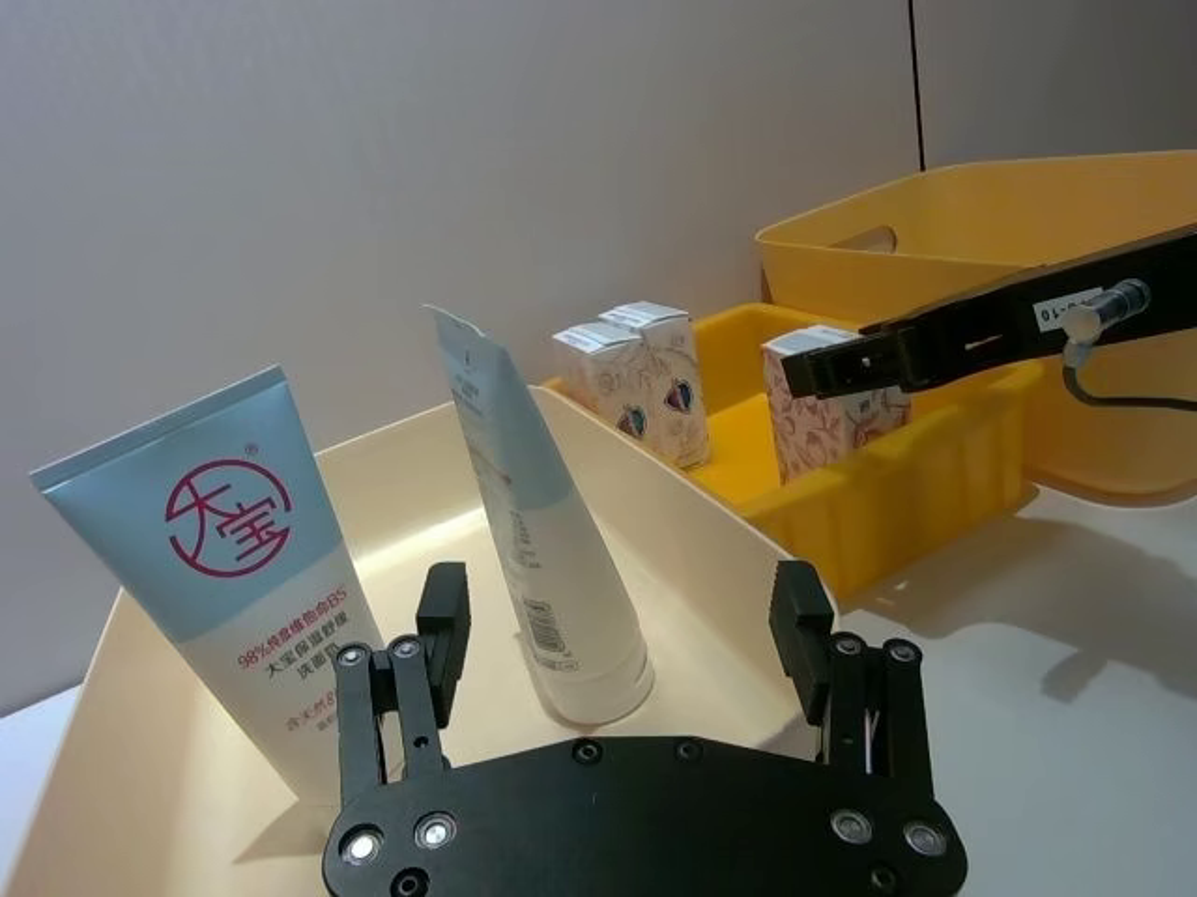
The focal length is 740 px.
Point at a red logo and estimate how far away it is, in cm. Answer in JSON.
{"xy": [227, 505], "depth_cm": 23.9}
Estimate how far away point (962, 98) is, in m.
0.570
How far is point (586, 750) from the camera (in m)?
0.122
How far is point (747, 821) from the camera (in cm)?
10.9
